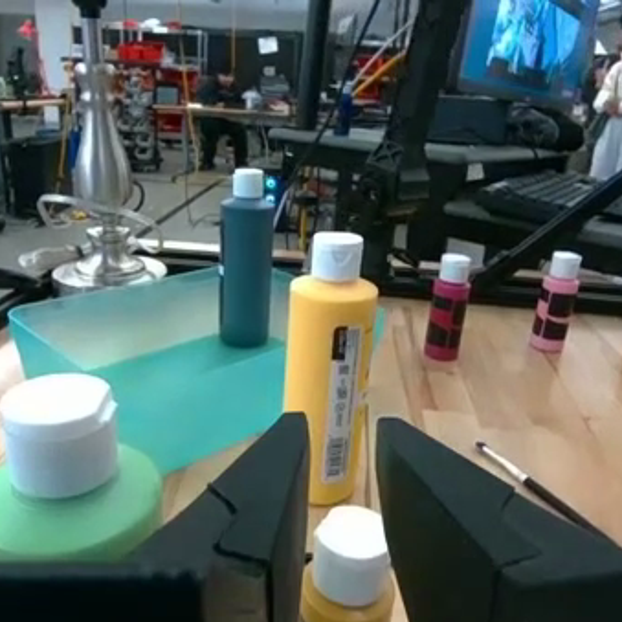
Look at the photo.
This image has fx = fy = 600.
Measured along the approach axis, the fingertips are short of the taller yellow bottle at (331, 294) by 21.2 centimeters.
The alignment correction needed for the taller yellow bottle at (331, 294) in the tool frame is 1.1 centimeters right and 3.3 centimeters down.
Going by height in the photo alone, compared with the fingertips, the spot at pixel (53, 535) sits lower.
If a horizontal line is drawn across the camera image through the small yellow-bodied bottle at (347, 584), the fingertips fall above it.
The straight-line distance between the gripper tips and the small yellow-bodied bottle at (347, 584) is 10.2 centimeters.
